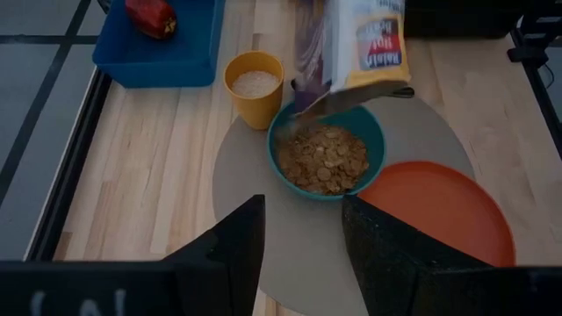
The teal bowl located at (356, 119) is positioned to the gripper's right.
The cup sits 0.285 metres from the gripper's fingertips.
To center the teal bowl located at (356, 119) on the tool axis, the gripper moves 0.090 metres right and 0.026 metres down.
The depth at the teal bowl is 0.394 metres.
